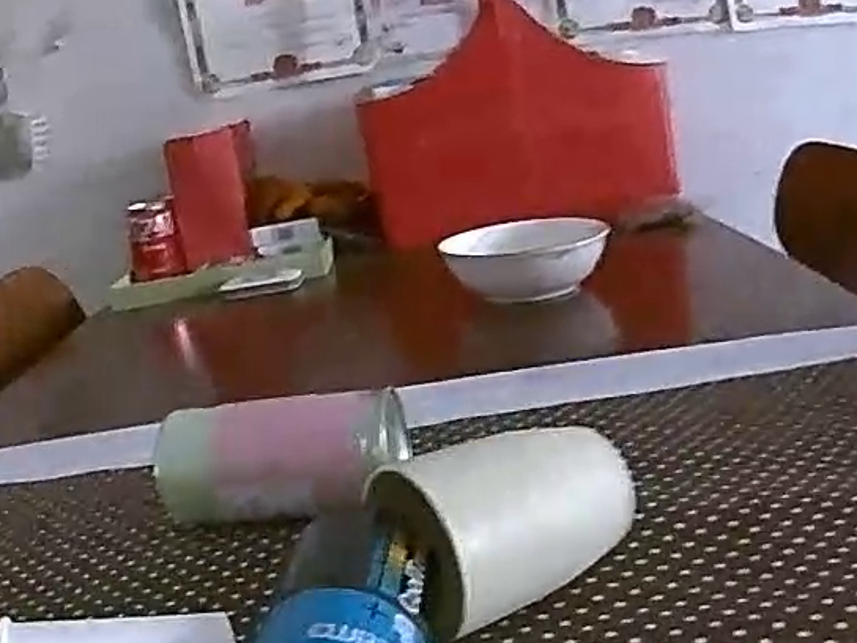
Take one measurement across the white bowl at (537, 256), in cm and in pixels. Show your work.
Real size ≈ 14.9 cm
Opposite edges: (447, 267), (600, 255)
Apparent size = sqrt((600 - 447)^2 + (267 - 255)^2) = 153 px
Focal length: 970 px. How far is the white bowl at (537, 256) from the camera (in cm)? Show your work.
Depth = focal length * real size / apparent size = 970 * 14.9 / 153 = 94.5 cm
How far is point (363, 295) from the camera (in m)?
1.06
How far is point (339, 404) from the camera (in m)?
0.53
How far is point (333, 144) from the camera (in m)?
1.45
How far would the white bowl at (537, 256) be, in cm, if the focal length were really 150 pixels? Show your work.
Depth = focal length * real size / apparent size = 150 * 14.9 / 153 = 14.6 cm
